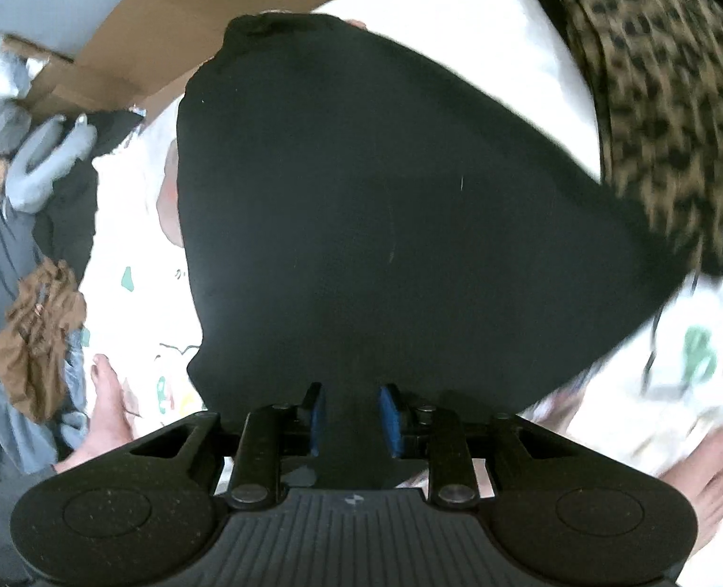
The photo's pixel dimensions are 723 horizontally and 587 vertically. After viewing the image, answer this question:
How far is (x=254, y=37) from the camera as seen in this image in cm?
33.5

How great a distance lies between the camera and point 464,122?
0.740 ft

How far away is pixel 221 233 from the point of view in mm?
311

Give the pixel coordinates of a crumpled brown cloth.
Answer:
[39, 338]

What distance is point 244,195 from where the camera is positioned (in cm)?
30.5

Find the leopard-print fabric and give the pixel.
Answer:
[667,107]

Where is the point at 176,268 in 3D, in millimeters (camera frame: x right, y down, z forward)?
(-227, -33, 387)

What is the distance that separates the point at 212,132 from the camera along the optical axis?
33.1 cm

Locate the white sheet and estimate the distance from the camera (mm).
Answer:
(138, 272), 431 mm

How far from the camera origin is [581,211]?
0.18 meters

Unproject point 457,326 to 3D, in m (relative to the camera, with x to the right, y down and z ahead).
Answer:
(0.061, 0.020, 0.214)

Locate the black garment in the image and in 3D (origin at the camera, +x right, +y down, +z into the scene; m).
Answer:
(384, 201), at (0.016, -0.065, 0.243)

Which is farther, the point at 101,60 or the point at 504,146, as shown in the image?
the point at 101,60

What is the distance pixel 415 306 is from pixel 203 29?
0.60m

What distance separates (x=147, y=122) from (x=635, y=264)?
0.77 meters

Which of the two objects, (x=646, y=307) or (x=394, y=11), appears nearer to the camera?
(x=646, y=307)

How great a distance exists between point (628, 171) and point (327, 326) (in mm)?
240

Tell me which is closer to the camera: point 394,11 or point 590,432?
point 590,432

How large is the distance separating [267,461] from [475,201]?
0.20m

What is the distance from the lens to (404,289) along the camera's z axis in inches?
9.13

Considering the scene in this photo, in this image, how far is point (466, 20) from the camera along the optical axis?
240mm
